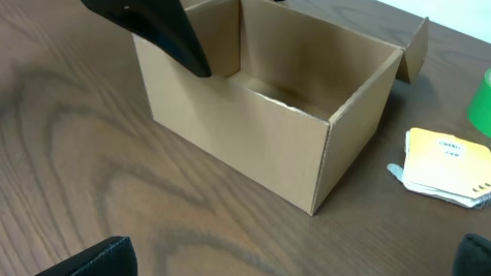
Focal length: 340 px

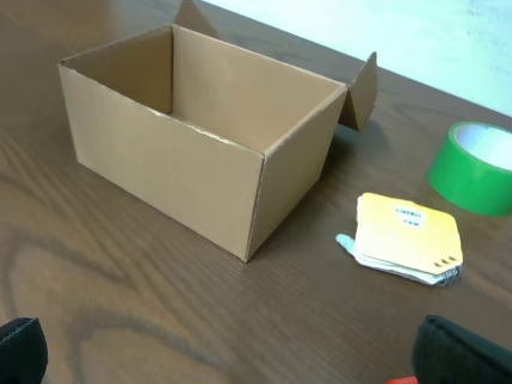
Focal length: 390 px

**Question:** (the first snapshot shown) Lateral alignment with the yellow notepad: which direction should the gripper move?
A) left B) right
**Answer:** B

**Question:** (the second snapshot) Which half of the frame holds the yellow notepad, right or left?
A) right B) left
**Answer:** A

